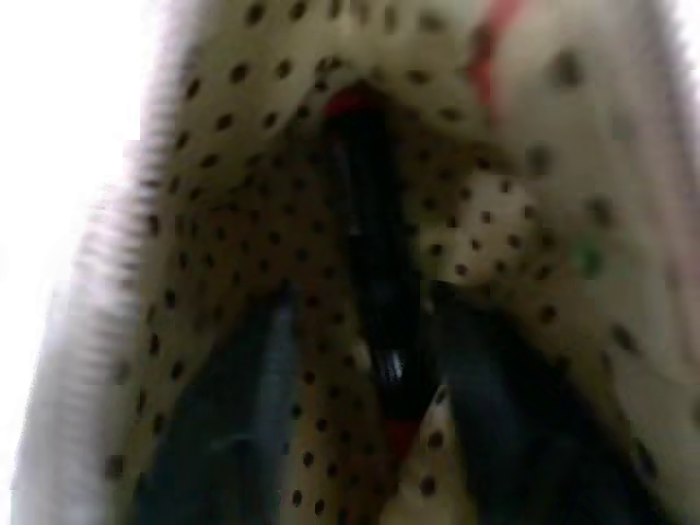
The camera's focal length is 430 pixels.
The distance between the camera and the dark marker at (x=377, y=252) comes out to one hundred twenty-seven millimetres.
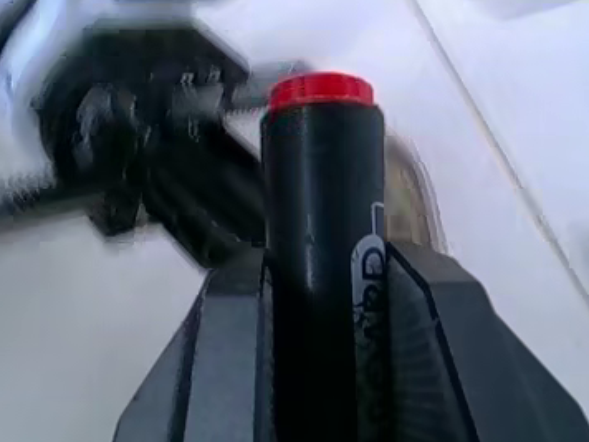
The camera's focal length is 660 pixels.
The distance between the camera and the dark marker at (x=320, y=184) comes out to ninety-two millimetres.
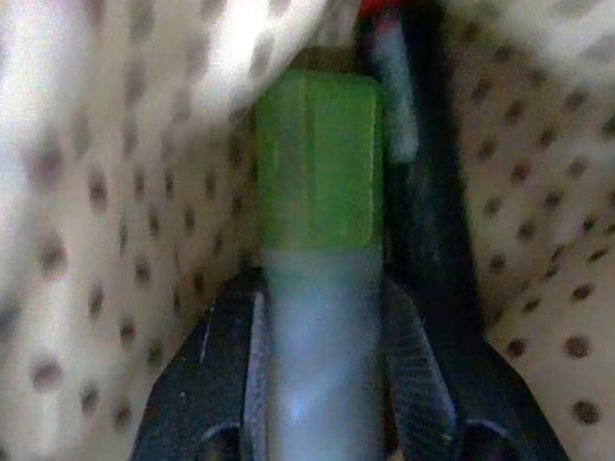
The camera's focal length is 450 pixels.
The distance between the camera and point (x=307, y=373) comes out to eighty-nine millimetres.
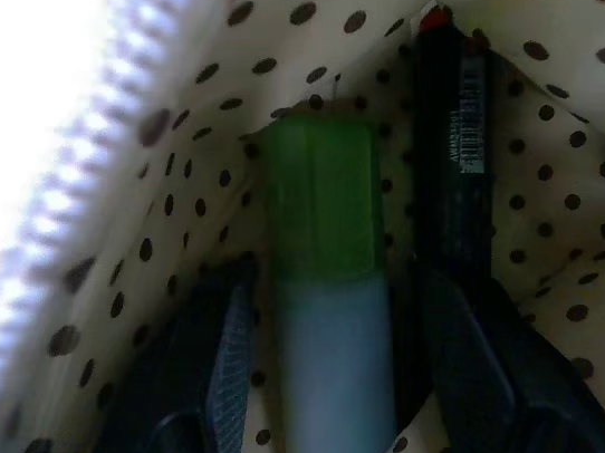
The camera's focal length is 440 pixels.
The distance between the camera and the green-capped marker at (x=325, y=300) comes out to ninety-three millimetres.
